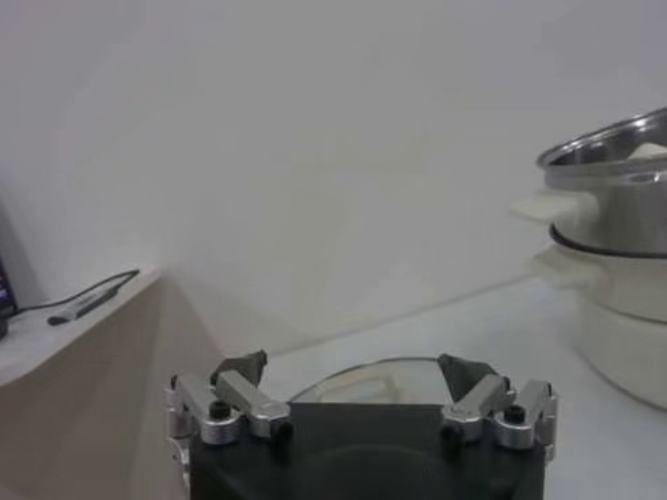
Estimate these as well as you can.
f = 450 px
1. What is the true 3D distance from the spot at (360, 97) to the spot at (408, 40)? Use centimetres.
Estimated: 10.7 cm.
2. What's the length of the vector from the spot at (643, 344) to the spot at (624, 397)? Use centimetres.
It comes to 7.9 cm.
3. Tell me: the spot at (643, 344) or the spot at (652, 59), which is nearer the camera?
The spot at (643, 344), by the look of it.
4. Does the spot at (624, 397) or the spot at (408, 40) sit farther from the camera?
I think the spot at (408, 40).
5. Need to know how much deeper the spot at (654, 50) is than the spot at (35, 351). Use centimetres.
21.3 cm more distance.
